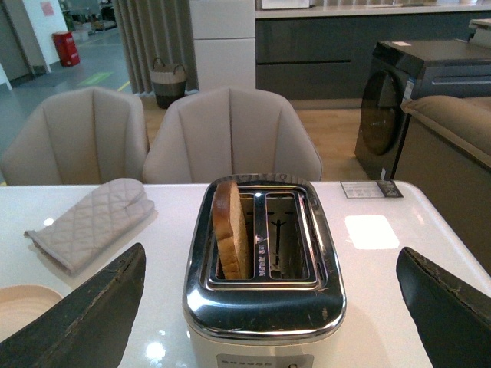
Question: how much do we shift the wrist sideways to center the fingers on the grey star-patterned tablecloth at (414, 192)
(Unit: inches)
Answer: no grey star-patterned tablecloth visible

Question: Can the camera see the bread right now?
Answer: yes

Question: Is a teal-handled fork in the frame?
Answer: no

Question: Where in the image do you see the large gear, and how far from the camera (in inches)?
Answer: no large gear visible

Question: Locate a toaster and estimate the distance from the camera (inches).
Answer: (265, 299), 10.5 in

